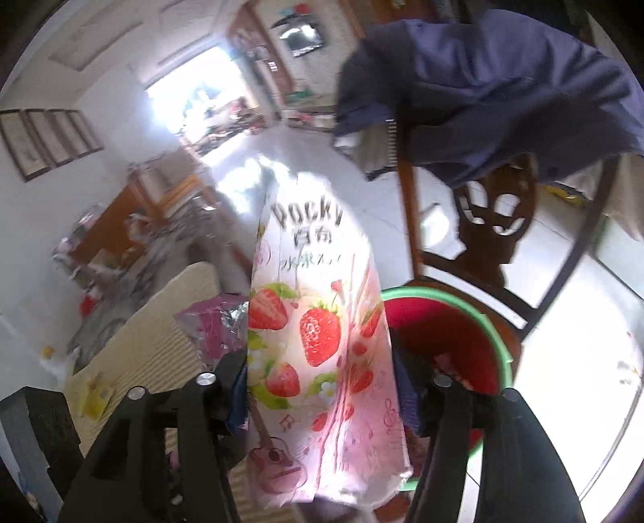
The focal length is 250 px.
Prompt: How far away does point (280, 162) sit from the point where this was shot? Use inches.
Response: Around 102.9 in.

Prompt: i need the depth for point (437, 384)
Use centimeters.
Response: 7.7 cm from the camera.

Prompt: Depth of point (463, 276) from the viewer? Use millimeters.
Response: The camera is 490 mm from point (463, 276).

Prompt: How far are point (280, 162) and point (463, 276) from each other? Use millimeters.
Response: ~2593 mm

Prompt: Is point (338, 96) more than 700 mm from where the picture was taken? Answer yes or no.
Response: No.

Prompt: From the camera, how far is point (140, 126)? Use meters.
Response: 2.299 m, roughly.

